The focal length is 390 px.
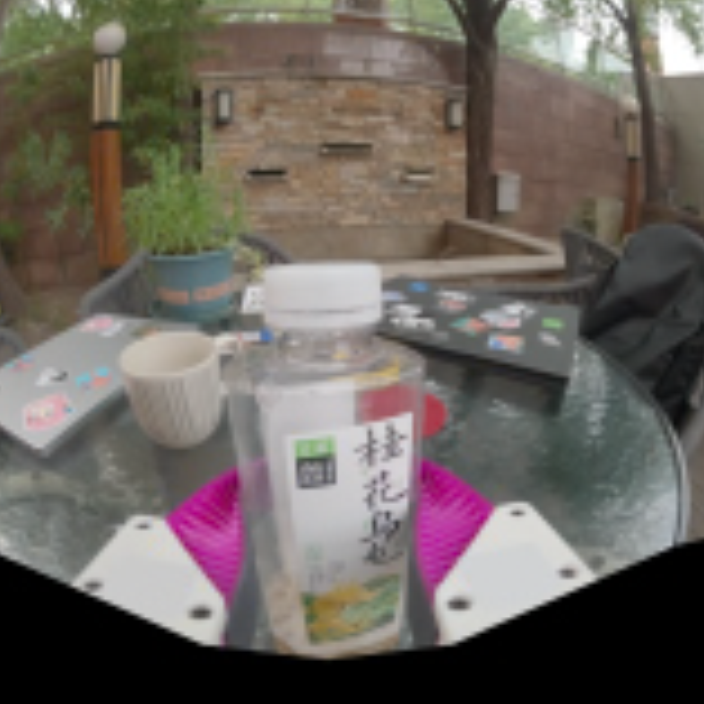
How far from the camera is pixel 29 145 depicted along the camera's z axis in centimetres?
153.7

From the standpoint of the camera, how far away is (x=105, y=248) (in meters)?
2.110

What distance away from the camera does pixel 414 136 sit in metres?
3.255

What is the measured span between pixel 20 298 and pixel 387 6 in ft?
14.617

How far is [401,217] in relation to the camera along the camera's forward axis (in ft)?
11.736

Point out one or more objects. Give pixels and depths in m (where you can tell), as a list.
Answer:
- dark jacket (665, 307)
- blue planter (190, 266): 0.531 m
- clear plastic bottle (320, 455)
- round glass table (544, 446)
- white cup (172, 383): 0.281 m
- magazine (51, 374): 0.373 m

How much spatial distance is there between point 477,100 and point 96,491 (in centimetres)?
409.8

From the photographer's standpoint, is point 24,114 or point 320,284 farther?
point 24,114

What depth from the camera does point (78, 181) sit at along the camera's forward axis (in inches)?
74.85

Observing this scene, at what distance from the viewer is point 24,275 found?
2.772 m

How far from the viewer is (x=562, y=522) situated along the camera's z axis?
9.54 inches

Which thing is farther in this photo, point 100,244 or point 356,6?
point 356,6

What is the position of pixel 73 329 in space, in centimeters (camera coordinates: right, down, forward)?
(-43.2, -2.1, 50.0)

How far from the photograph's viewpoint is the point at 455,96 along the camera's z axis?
316.7cm

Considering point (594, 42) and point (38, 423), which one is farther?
point (594, 42)

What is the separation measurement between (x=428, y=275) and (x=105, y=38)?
2.549 metres

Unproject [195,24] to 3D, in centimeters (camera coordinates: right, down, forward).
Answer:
(-112.2, -233.4, 190.4)

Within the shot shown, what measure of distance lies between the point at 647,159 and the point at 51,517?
20.490ft
